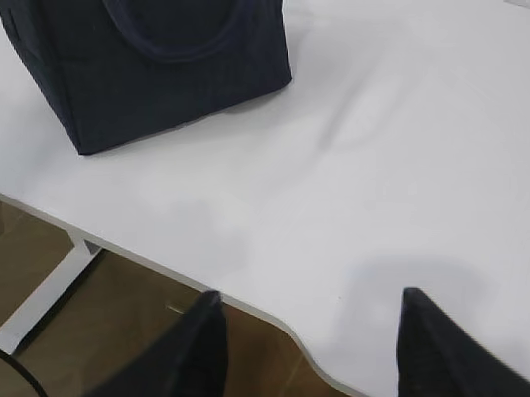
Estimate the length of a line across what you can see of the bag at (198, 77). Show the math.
Physical span ≈ 23.4 cm
Endpoints: (34, 77), (290, 77)
Span in pixels = 290 - 34 = 256 px
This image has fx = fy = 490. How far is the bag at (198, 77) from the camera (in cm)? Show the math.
Depth = focal length · physical span / span in pixels = 490 · 23.4 / 256 = 44.8 cm
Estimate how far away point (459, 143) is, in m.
0.495
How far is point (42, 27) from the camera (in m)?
0.353
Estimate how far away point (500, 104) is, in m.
0.535
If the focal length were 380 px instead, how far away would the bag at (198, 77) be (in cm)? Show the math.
Depth = focal length · physical span / span in pixels = 380 · 23.4 / 256 = 34.7 cm
